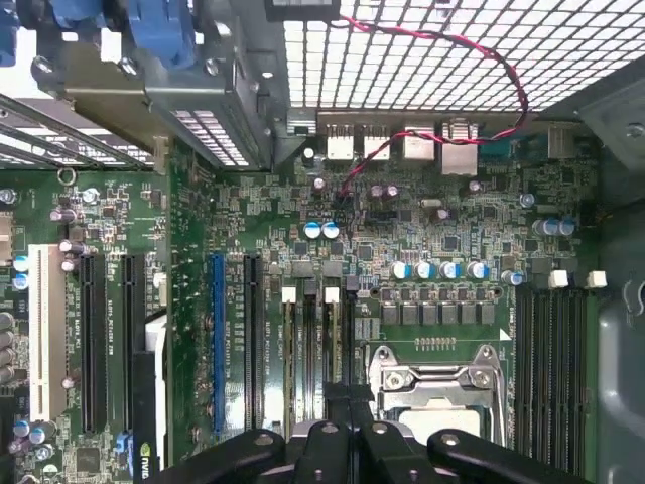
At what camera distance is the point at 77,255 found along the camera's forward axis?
0.201 m

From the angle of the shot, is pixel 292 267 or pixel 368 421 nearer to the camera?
pixel 368 421

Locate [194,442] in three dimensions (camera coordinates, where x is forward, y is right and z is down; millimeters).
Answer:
(161, -52, 79)

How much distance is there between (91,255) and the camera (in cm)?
19.6

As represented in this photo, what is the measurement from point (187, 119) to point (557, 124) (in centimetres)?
16.7

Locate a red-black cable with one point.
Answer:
[433, 36]

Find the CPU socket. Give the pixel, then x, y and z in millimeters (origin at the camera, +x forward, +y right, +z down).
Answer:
(435, 387), at (207, 60, 73)

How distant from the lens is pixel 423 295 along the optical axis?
0.211 metres

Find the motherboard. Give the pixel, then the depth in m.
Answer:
(443, 232), 0.212 m

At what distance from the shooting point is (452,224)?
213mm

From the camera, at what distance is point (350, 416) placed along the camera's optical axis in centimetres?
13.3

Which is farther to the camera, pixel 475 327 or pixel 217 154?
pixel 475 327

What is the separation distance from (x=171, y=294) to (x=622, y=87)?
177mm

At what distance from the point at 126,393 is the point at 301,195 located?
0.137m

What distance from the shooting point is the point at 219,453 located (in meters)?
0.098

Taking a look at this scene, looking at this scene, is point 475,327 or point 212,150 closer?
point 212,150

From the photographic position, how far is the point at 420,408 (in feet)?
0.679

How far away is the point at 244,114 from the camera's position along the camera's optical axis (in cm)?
12.2

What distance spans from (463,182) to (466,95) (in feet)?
0.209

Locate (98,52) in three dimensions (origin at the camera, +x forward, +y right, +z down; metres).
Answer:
(0.097, -0.055, -0.048)
